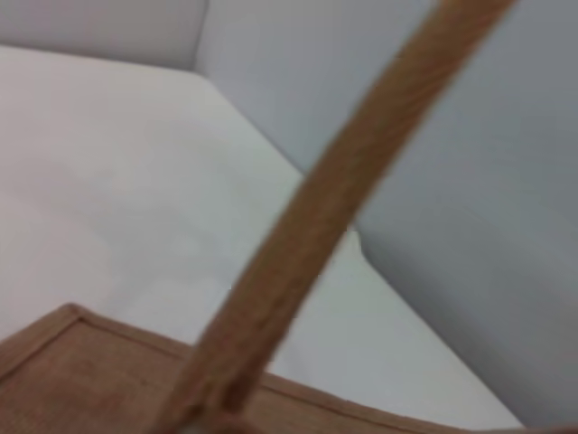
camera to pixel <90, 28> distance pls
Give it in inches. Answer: The depth is 27.0 in.
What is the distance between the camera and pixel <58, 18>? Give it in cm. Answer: The camera is 65.4 cm from pixel <58, 18>.
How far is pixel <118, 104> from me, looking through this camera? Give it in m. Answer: Around 0.599 m.
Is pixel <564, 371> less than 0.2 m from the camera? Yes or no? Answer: no
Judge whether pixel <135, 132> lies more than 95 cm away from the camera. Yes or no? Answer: no
